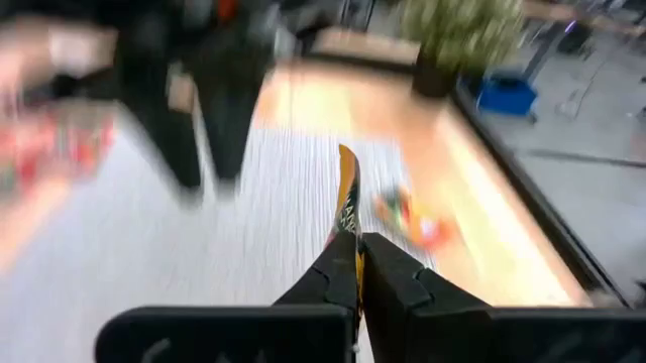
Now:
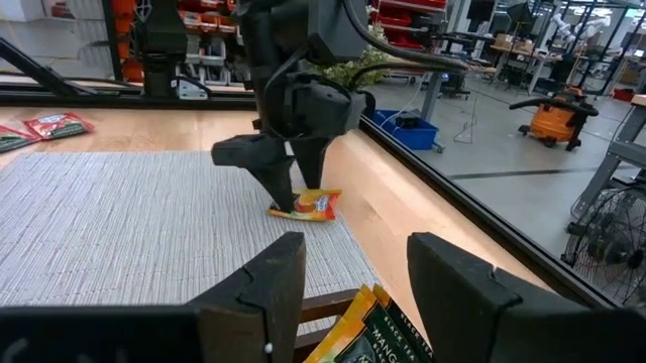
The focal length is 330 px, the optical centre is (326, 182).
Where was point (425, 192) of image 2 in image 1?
[522, 217]
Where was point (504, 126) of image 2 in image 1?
[624, 101]
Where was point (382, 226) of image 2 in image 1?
[466, 257]
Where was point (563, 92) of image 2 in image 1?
out of view
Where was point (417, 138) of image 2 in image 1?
[510, 102]
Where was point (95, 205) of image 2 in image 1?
hidden
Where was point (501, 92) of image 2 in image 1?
[635, 57]
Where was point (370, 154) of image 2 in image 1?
[466, 153]
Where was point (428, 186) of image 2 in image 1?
[526, 209]
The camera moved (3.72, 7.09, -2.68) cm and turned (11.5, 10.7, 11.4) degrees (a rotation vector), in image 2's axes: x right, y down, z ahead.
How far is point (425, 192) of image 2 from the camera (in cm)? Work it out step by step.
Match in image 1: (522, 217)
Lens distortion: small
Corrected for the turn = (522, 217) rotated by (-11.5, -10.7, -11.4) degrees = (460, 248)
Parallax in y = 248 − 192 = 56 px
Pixels from centre = 248 − 182 = 66 px
Depth = (focal length × move down − pixels from centre × move ahead) ÷ parallax = (330 × 7.09 − 66 × (-2.68)) ÷ 56 = (2339.7 − (-176.88)) ÷ 56 = 2516.58 ÷ 56 = 44.9 cm
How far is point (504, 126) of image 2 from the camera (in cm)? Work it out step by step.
Match in image 1: (624, 101)
Lens distortion: small
Corrected for the turn = (624, 101) rotated by (-11.5, -10.7, -11.4) degrees = (507, 132)
Parallax in y = 132 − 126 = 6 px, too small to triangulate
Depth ≈ 382.8 cm
